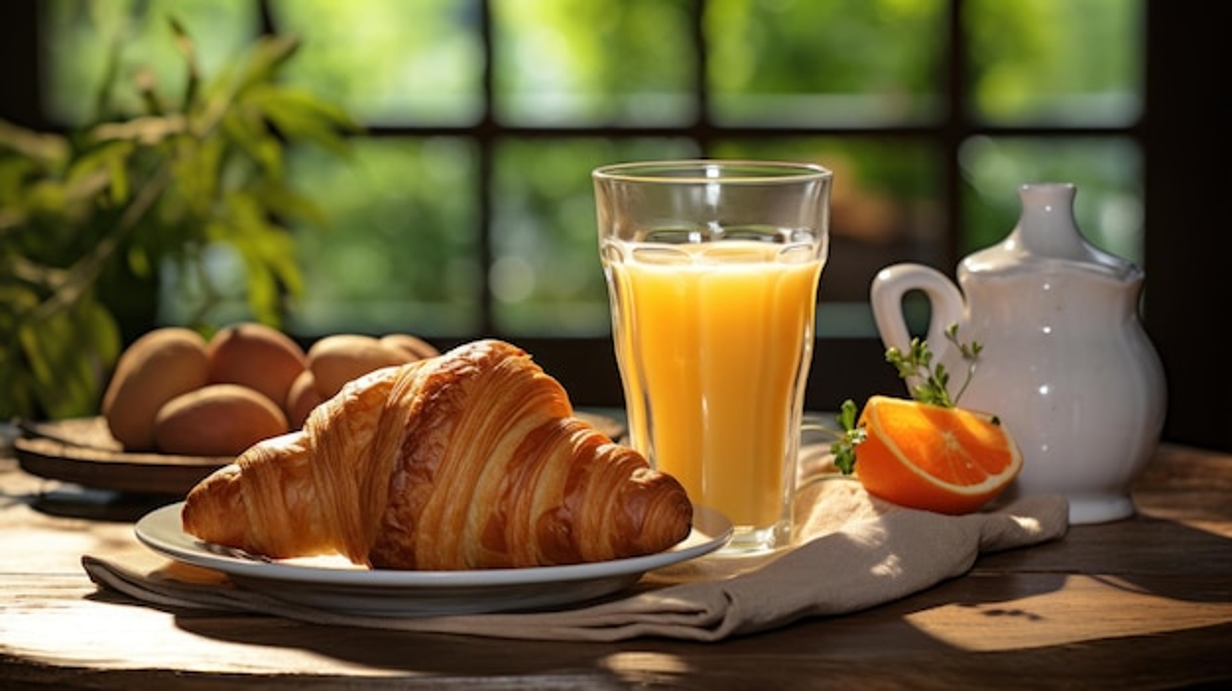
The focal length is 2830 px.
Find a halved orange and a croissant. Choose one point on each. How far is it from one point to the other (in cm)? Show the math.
Halved orange: pixel (933, 455), depth ≈ 104.0 cm
Croissant: pixel (445, 475), depth ≈ 90.0 cm
Gap in the image plane ≈ 17.1 cm
Depth gap = 104.0 - 90.0 = 14.0 cm
Straight-line distance = √(gap in the image plane² + depth gap²) = √(17.1² + 14.0²) = 22.1 cm
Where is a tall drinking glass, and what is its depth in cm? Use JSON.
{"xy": [715, 325], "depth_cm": 102.7}
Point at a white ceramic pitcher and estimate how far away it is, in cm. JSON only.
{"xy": [1046, 353], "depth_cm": 107.8}
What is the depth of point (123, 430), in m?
1.176
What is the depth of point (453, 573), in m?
0.875
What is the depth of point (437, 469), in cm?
89.9
